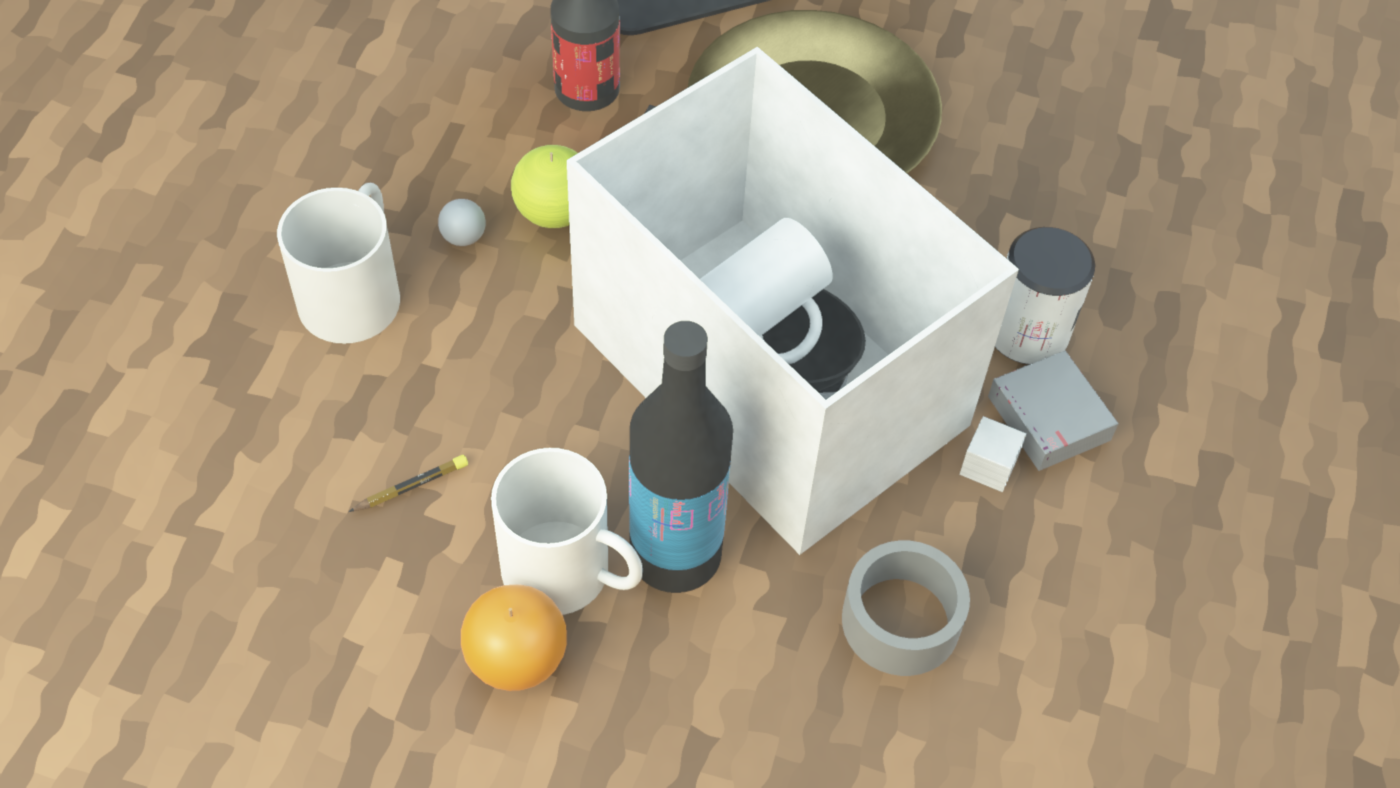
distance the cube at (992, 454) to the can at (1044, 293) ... 0.5 feet
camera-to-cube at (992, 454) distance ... 4.6 feet
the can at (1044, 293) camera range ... 4.6 feet
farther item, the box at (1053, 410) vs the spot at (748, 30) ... The spot at (748, 30)
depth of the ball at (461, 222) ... 5.0 feet
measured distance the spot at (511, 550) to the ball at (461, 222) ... 1.2 feet
